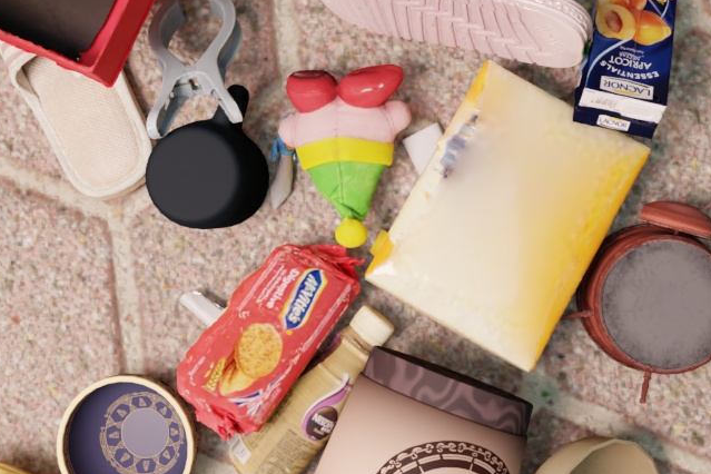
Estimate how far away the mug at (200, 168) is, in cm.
82.6
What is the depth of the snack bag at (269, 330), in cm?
80.1
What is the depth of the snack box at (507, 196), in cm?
78.8
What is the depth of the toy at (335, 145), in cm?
82.0
